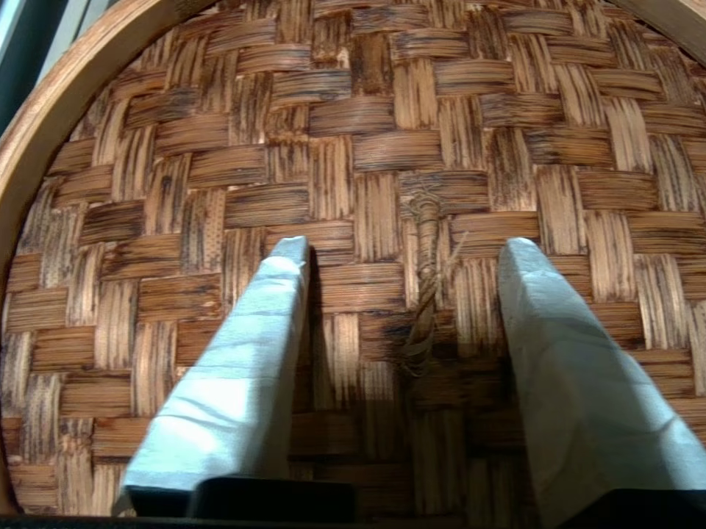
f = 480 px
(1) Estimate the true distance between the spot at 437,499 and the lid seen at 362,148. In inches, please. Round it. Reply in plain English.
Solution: Estimated: 4 inches.
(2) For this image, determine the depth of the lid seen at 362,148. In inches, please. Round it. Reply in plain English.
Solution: 6 inches, roughly.
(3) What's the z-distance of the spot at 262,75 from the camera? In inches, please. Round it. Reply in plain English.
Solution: About 6 inches from the camera.
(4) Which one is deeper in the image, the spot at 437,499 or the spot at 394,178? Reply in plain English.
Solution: Farther: the spot at 394,178
